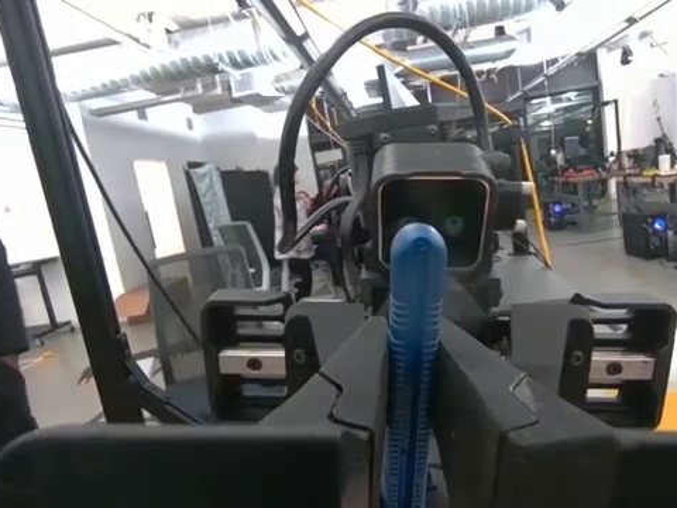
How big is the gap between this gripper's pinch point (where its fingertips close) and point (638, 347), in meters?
0.119

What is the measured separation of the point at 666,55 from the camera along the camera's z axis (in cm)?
459.3

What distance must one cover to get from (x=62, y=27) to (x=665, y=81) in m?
5.906

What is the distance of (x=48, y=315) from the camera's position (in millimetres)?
4876

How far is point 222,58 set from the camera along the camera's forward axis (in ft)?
14.653

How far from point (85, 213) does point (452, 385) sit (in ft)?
1.960

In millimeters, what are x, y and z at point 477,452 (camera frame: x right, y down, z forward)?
(22, 31, 69)

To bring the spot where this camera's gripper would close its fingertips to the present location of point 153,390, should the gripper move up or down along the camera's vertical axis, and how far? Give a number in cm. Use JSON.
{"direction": "down", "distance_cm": 15.8}

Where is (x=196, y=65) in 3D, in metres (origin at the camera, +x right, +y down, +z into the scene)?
(-1.352, -1.811, 4.492)

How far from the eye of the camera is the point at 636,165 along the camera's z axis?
4.743 m

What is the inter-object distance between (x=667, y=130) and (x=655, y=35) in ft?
3.348

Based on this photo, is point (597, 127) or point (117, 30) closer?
point (117, 30)

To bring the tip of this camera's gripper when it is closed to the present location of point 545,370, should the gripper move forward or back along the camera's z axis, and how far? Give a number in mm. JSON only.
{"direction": "forward", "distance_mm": 41}

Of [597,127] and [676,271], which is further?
[597,127]

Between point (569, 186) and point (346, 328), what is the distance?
5938mm

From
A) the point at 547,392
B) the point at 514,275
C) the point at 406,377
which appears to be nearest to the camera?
the point at 547,392

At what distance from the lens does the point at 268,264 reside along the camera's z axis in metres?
3.832

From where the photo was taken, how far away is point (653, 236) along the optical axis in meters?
4.364

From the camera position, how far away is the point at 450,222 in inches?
7.26

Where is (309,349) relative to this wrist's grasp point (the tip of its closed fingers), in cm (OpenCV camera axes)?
(-2.9, 1.6, 6.0)

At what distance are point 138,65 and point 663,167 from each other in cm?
532.0

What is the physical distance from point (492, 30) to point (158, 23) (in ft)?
11.215

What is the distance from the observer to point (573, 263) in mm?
4835

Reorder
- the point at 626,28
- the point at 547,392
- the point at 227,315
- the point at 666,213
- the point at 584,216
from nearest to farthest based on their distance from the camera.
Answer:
1. the point at 547,392
2. the point at 227,315
3. the point at 666,213
4. the point at 626,28
5. the point at 584,216

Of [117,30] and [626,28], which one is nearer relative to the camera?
[117,30]

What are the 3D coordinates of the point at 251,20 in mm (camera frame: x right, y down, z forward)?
(-790, -2155, 4273)

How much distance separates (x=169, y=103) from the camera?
17.269 ft
